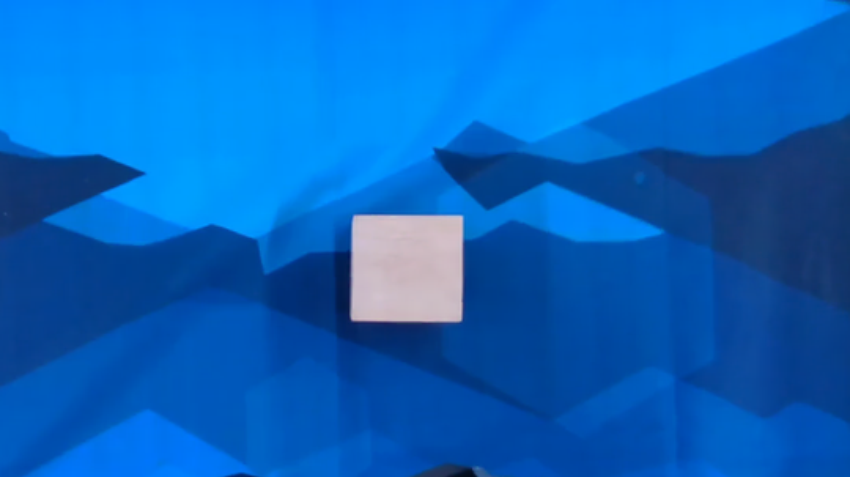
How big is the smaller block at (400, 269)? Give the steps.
True size: about 6.0 cm
Endpoints: (351, 269), (461, 269)
Size in pixels = 461 - 351 = 110 px
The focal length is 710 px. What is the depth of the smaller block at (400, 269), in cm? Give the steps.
Depth = focal length * true size / size in pixels = 710 * 6.0 / 110 = 38.7 cm
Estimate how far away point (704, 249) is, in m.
0.437
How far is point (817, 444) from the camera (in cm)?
43.5
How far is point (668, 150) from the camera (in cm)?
43.7
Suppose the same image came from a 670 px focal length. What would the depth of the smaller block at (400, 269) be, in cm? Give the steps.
Depth = focal length * true size / size in pixels = 670 * 6.0 / 110 = 36.5 cm
